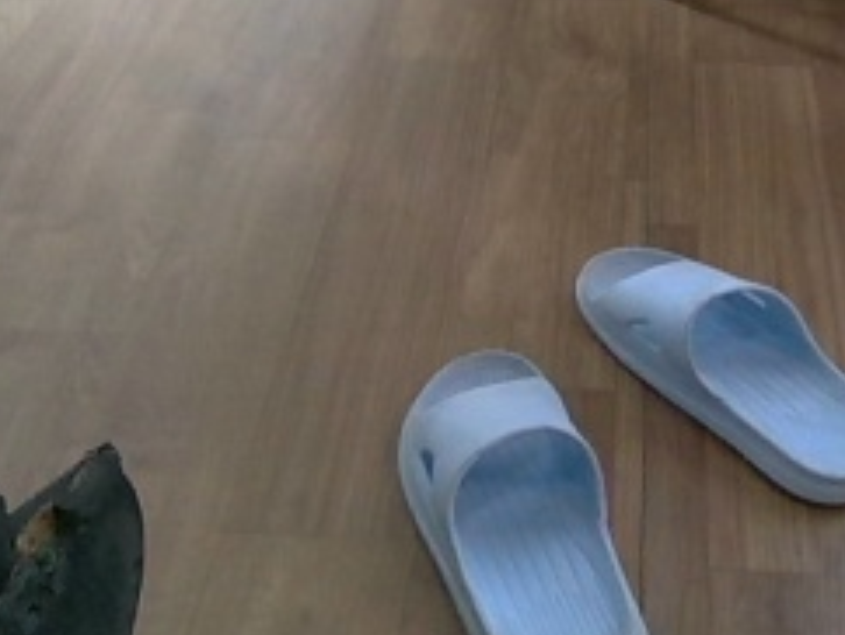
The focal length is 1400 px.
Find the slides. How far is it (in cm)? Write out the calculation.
Pixel: (525, 525)
Edge pixels: (443, 576), (604, 501)
Span in pixels = √((604 - 443)² + (576 - 501)²) = 178 px
True span ≈ 9.2 cm
Depth = focal length · true span / span in pixels = 1400 · 9.2 / 178 = 72.4 cm
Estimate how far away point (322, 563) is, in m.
0.740
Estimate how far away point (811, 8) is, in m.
1.306
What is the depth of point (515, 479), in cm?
73.4
